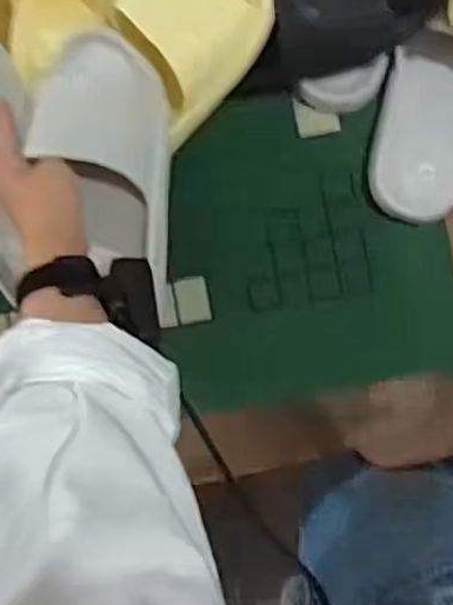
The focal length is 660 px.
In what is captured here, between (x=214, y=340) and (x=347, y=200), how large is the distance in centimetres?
17.4

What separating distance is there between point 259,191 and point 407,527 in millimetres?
305

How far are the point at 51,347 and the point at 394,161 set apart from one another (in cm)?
34.5

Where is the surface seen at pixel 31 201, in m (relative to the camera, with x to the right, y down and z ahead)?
(-0.141, -0.075, 0.503)

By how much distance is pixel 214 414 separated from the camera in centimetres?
58.6

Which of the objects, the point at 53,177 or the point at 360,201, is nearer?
the point at 53,177

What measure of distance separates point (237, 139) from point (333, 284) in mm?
158

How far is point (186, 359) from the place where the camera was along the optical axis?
1.928 ft

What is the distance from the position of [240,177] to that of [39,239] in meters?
0.185

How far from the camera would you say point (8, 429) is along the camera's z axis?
365mm

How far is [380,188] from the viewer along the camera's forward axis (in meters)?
0.580

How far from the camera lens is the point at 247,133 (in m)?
0.585

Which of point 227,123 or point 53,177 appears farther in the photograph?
point 227,123

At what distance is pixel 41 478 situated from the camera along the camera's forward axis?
341mm

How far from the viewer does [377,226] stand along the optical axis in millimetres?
588

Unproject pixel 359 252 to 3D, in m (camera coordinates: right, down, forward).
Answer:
(0.123, -0.046, 0.592)

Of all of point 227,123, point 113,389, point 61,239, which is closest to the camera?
point 113,389

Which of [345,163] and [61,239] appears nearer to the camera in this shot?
[61,239]

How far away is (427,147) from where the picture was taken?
563mm

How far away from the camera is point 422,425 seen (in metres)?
0.601

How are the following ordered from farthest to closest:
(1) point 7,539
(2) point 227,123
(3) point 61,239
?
(2) point 227,123 > (3) point 61,239 > (1) point 7,539

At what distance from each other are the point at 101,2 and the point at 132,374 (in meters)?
0.352

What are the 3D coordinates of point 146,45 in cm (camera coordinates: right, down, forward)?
(-6.3, -20.4, 51.9)
